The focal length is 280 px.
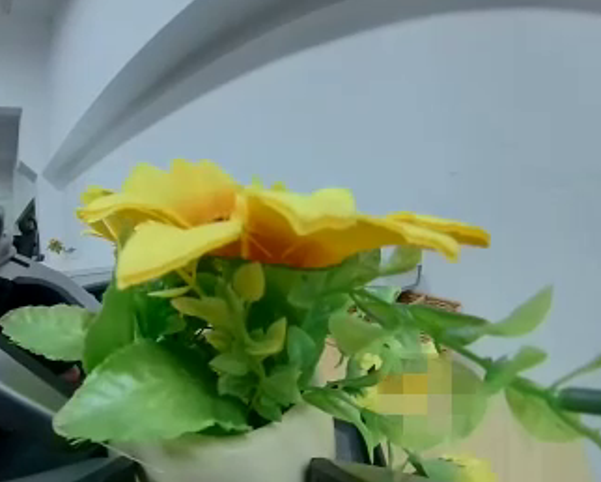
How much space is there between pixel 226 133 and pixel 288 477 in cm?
80.3

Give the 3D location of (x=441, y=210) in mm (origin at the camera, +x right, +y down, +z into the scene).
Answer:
(232, -57, 479)

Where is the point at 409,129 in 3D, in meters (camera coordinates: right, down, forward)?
(0.191, -0.195, 0.508)

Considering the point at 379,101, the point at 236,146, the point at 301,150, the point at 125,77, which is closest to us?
the point at 379,101

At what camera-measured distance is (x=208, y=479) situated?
0.062 metres

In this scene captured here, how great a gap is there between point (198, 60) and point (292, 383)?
1.002 metres

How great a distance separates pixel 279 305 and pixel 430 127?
1.656ft

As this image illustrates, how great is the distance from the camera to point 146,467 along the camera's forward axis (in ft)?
0.204

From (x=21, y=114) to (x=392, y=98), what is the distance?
9.977ft

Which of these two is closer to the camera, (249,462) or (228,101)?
(249,462)

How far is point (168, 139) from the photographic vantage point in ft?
3.033

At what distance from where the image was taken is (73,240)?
1.792 m

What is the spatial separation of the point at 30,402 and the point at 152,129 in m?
1.138

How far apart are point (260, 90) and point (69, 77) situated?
144.4 cm

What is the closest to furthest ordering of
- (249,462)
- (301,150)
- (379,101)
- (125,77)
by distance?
(249,462) < (379,101) < (301,150) < (125,77)

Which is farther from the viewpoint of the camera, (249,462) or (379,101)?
(379,101)

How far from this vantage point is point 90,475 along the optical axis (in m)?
0.043

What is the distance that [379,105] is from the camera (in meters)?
0.535

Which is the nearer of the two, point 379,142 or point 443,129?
point 443,129

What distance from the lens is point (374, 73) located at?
538mm

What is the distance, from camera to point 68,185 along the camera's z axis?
1.830 metres

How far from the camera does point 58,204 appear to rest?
2.031 meters

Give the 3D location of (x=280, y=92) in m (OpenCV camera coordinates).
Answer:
(-0.032, -0.343, 0.657)
